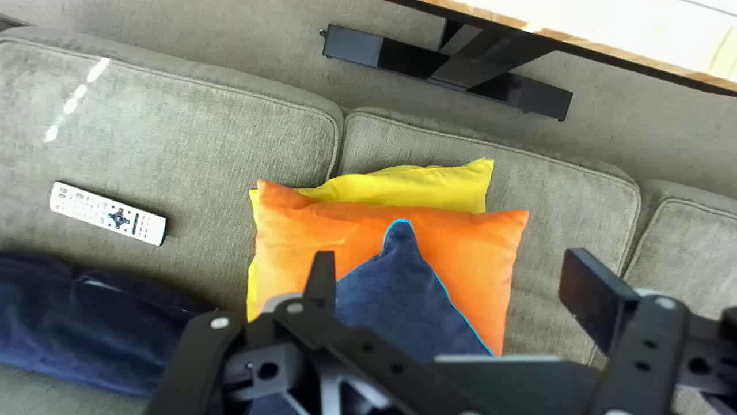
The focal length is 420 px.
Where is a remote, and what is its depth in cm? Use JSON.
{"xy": [78, 203], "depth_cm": 71.4}
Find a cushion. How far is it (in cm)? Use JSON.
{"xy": [579, 196], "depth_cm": 74.0}
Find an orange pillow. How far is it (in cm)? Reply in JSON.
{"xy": [469, 242], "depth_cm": 56.4}
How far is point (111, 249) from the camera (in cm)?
74.1
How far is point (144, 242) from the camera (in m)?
0.740
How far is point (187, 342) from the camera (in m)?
0.100
